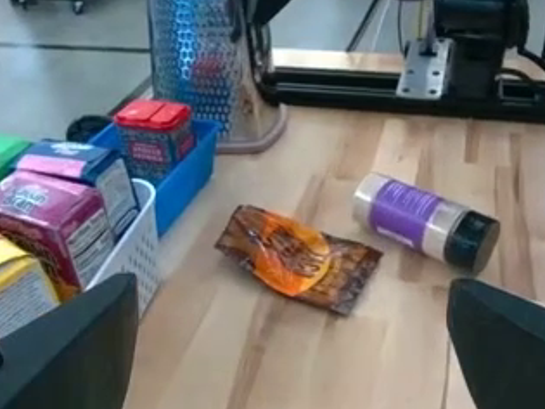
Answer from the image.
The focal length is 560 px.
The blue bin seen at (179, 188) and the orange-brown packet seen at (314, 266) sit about fifteen centimetres from each other.
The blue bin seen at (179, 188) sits fifty-one centimetres from the camera.
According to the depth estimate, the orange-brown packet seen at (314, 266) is forty-five centimetres from the camera.
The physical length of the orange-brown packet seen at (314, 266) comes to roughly twelve centimetres.
